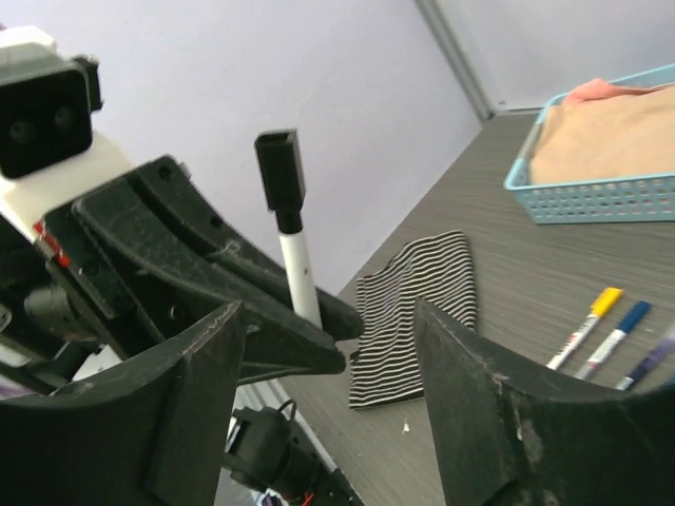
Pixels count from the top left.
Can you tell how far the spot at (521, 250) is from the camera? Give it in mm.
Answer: 595 mm.
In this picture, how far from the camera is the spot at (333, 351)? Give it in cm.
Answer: 15.8 cm.
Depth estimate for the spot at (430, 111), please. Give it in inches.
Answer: 34.4 in.
